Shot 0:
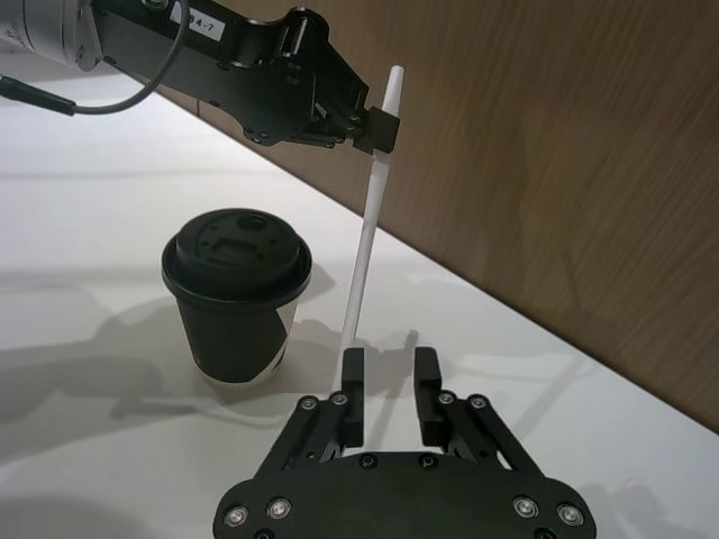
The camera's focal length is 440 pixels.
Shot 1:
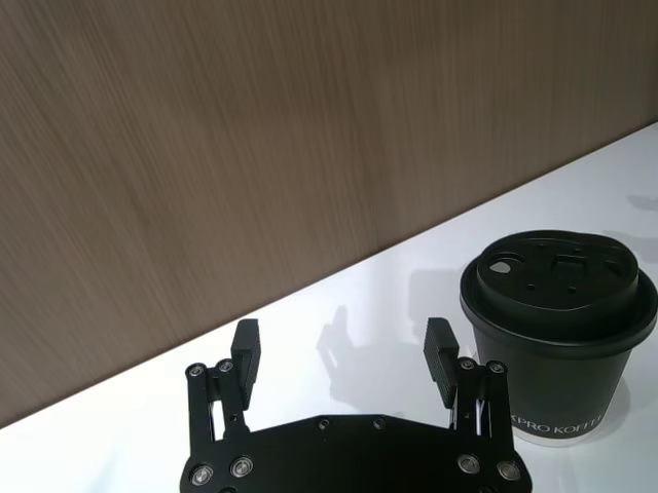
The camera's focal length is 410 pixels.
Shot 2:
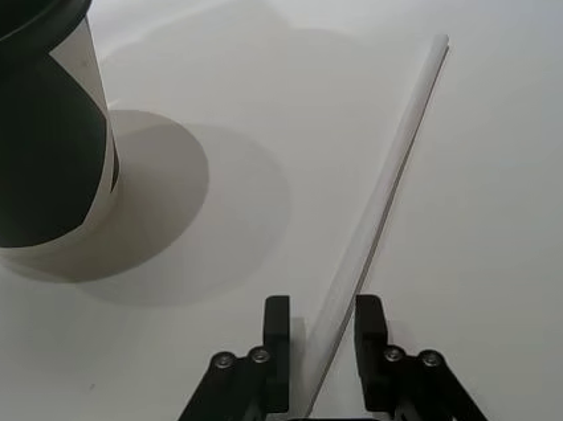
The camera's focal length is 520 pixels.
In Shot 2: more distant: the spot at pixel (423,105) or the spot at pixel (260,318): spot at pixel (423,105)
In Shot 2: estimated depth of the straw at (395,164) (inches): 9.0
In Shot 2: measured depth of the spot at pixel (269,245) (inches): 8.1
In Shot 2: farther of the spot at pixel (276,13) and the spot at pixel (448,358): spot at pixel (276,13)
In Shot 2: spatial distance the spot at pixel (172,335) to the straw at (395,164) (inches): 4.7
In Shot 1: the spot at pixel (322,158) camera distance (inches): 15.1
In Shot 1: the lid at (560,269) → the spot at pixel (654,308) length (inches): 1.6
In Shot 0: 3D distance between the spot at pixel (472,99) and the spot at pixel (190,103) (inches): 18.1
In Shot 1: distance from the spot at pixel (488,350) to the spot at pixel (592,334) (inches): 1.8
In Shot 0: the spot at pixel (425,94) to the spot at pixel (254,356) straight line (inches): 11.1
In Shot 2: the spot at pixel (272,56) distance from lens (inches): 11.0
